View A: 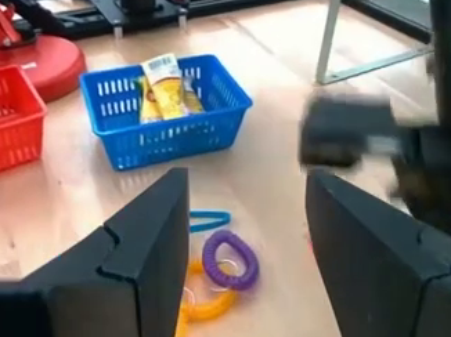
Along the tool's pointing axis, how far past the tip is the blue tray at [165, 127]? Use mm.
287 millimeters
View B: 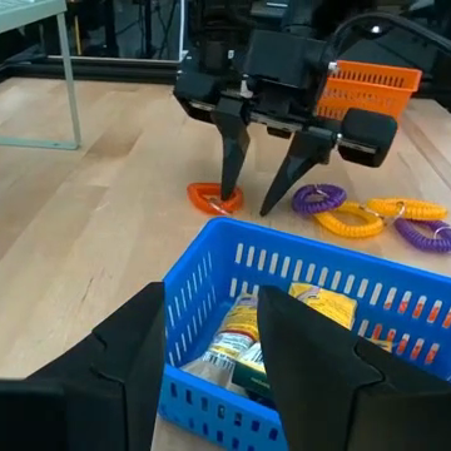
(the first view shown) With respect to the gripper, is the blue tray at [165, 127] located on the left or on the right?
left
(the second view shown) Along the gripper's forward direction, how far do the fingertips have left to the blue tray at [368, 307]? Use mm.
111 millimeters
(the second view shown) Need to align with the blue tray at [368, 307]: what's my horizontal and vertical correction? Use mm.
right 105 millimeters, then down 67 millimeters
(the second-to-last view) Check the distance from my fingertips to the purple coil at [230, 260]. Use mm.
259 millimeters
